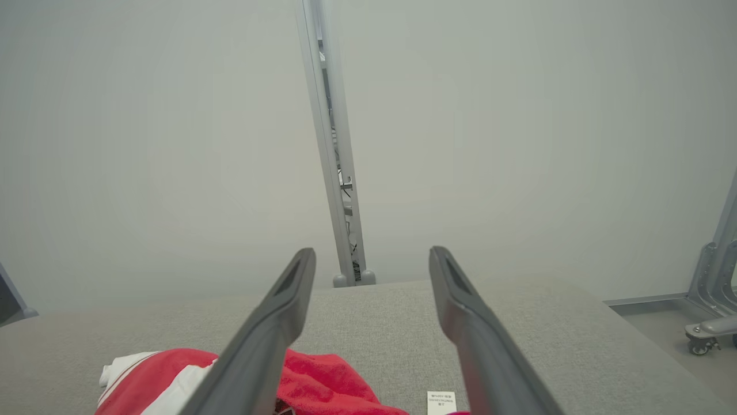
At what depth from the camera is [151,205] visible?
2.305 feet

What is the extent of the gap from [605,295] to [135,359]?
103.4cm

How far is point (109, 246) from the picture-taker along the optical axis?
0.731 metres

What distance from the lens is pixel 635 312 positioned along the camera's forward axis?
0.792m

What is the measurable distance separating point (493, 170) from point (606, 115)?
0.279 m

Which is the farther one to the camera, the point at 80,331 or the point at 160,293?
the point at 160,293

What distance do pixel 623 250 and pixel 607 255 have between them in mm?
43

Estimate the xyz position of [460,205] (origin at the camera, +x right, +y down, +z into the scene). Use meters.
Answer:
(0.233, -0.007, 0.710)

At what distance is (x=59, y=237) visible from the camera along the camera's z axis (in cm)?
71.9

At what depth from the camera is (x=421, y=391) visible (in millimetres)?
272

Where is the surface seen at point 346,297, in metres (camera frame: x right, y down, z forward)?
(-0.033, 0.139, 0.447)

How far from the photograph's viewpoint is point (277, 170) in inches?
26.95

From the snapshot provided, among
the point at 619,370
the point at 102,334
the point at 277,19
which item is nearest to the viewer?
the point at 619,370

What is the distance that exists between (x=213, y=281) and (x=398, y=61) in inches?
28.54

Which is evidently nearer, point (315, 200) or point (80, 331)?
point (80, 331)

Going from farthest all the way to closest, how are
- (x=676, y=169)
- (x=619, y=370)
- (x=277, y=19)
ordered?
(x=676, y=169)
(x=277, y=19)
(x=619, y=370)

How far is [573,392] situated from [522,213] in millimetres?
522

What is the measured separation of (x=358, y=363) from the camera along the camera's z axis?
0.310 meters

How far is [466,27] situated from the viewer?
0.592 meters

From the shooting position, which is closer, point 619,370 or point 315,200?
point 619,370

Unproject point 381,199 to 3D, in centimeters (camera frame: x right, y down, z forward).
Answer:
(3.6, -2.1, 71.4)

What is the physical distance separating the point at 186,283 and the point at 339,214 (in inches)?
18.21

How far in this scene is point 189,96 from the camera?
0.631m
